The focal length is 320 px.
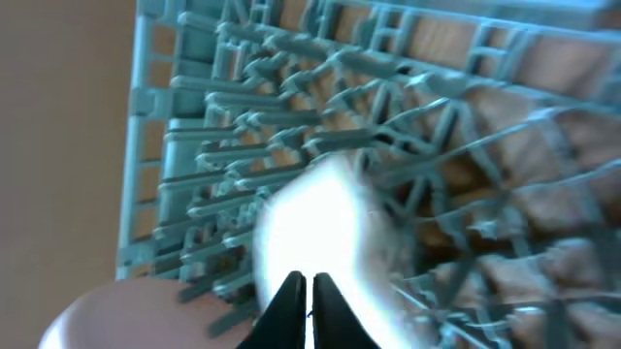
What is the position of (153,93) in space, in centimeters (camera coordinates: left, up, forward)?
(15.7, 8.1, 32.0)

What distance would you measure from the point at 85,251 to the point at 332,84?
1.336 feet

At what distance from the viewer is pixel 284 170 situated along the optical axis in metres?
0.295

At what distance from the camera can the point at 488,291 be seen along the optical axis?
8.80 inches

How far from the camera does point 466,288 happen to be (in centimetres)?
23.3

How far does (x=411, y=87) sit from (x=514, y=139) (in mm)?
77

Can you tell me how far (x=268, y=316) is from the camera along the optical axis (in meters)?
0.066

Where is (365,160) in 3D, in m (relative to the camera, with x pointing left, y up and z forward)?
(-0.048, 0.011, 0.265)

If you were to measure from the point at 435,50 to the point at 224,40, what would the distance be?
0.225 m

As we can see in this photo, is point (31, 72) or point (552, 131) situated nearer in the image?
point (552, 131)

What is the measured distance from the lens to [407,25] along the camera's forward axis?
230 millimetres

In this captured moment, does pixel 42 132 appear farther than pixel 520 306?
Yes

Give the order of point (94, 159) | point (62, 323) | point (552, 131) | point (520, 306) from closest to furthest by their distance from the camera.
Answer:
point (552, 131) < point (520, 306) < point (62, 323) < point (94, 159)

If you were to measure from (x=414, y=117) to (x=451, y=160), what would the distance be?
0.041 meters

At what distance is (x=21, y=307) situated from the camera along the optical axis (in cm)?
39.7

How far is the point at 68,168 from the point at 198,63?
0.202 m

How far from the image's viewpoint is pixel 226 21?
33.6 centimetres

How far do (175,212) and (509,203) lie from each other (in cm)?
35.8

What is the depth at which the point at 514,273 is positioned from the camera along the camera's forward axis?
212mm

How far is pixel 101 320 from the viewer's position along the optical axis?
257mm

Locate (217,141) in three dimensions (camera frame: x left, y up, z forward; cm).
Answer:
(10.6, 3.8, 37.0)

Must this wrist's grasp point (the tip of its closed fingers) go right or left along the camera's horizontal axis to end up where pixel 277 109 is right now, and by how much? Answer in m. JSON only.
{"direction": "left", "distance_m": 0.029}

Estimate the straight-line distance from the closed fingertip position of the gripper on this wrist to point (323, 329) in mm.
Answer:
34

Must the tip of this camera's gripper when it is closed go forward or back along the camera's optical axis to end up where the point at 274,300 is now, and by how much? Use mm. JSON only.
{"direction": "back", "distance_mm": 21}

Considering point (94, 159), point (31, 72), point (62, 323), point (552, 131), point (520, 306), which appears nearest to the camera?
point (552, 131)

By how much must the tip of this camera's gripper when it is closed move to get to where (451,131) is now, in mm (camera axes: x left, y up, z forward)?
(-103, 65, 130)
